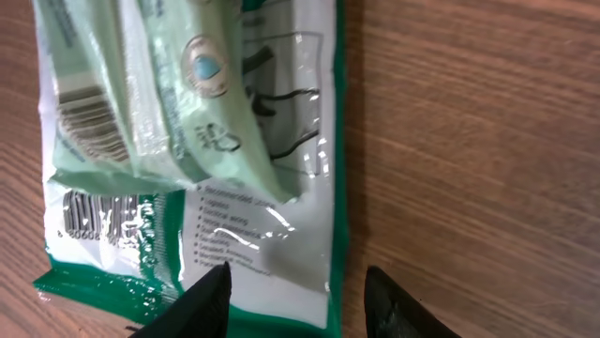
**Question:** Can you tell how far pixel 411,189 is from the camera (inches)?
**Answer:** 3.8 inches

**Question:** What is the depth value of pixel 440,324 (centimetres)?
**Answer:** 6.0 centimetres

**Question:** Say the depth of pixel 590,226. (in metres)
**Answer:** 0.082 metres

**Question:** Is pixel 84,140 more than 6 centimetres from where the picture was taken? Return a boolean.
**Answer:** true

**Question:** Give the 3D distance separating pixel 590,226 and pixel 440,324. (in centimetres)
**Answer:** 5.8 centimetres

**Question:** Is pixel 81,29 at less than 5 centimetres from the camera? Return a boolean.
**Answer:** false

